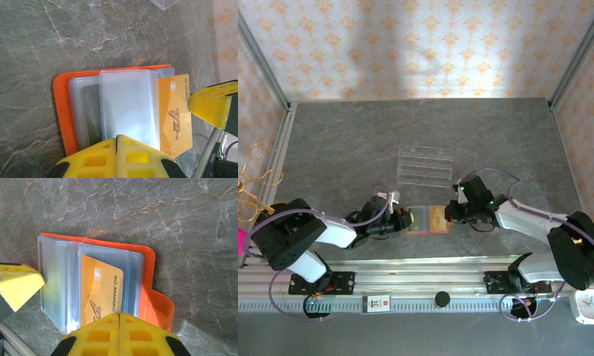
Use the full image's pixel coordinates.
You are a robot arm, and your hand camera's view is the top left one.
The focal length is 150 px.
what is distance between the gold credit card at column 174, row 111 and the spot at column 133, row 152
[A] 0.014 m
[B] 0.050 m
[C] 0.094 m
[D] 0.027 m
C
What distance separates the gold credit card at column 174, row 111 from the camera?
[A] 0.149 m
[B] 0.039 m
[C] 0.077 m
A
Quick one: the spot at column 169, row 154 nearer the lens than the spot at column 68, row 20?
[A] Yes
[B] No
B
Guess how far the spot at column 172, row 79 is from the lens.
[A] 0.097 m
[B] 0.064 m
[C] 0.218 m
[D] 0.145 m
D
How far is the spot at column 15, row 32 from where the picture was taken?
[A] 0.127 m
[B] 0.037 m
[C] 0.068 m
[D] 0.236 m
C
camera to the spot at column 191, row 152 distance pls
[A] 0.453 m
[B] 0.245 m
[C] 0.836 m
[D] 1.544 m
B
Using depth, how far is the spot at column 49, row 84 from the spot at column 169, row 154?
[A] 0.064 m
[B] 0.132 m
B
